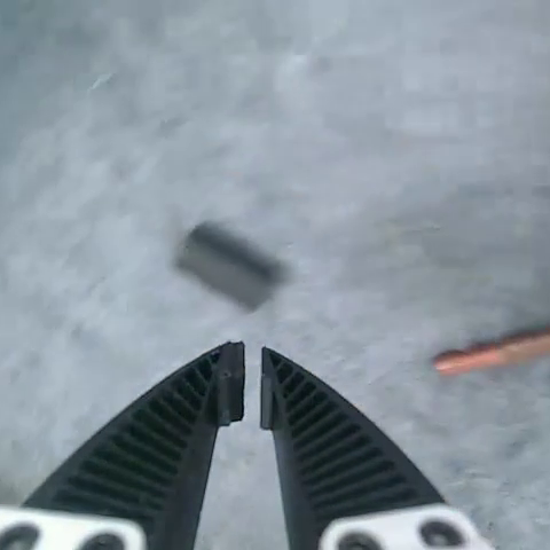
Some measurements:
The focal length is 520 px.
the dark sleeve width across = 1 in
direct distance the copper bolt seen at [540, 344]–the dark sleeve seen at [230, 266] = 5 in
